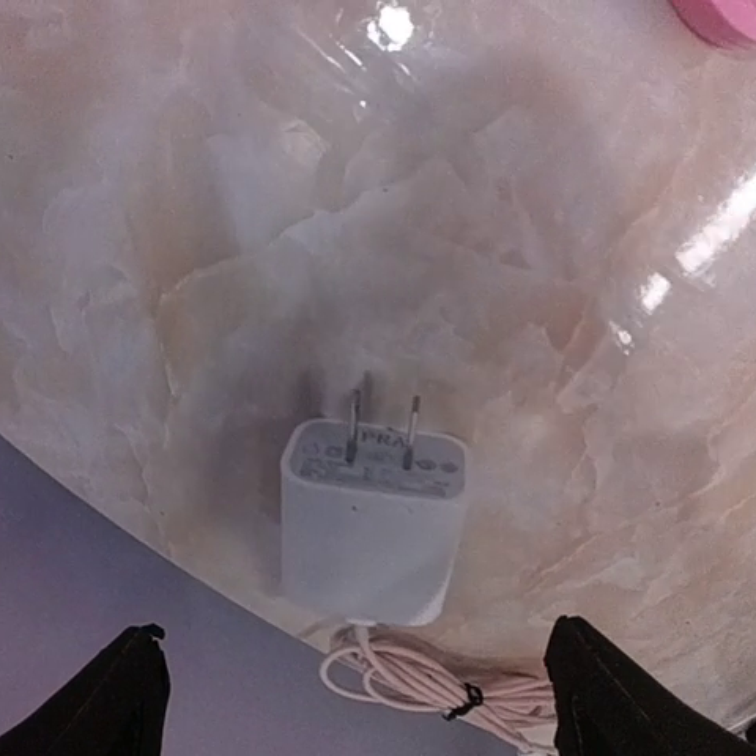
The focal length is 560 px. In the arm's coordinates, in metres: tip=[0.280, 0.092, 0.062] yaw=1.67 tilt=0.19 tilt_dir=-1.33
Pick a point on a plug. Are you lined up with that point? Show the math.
Plug: at (374, 495)
Where the gripper would land: (376, 548)
Gap right in the picture ~ -0.001 m
Gap up in the picture ~ 0.014 m
Picture right, in the arm's axes = (cos(yaw), sin(yaw)) = (cos(1.67), sin(1.67)) = (-0.099, 0.995)
Picture up, in the arm's axes = (-sin(yaw), cos(yaw)) = (-0.995, -0.099)
Move = gap right * picture right + gap up * picture up = -0.001 * (-0.099, 0.995) + 0.014 * (-0.995, -0.099) = (-0.014, -0.002) m
New position = tip + move = (0.280, 0.092) + (-0.014, -0.002) = (0.266, 0.090) m
Length of the move = sqrt((-0.014)**2 + (-0.002)**2) = 0.014 m
Lined up (within 0.02 m)? 0.014 < 0.02, so yes
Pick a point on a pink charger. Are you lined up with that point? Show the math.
Pink charger: at (728, 22)
Where the gripper would land: (376, 548)
Gap right in the picture ~ 0.061 m
Gap up in the picture ~ 0.110 m
Picture right, in the arm's axes = (cos(yaw), sin(yaw)) = (cos(1.67), sin(1.67)) = (-0.099, 0.995)
Picture up, in the arm's axes = (-sin(yaw), cos(yaw)) = (-0.995, -0.099)
Move = gap right * picture right + gap up * picture up = 0.061 * (-0.099, 0.995) + 0.110 * (-0.995, -0.099) = (-0.115, 0.050) m
New position = tip + move = (0.280, 0.092) + (-0.115, 0.050) = (0.165, 0.142) m
Length of the move = sqrt((-0.115)**2 + 0.050**2) = 0.125 m
Lined up (within 0.02 m)? 0.125 >= 0.02, so no
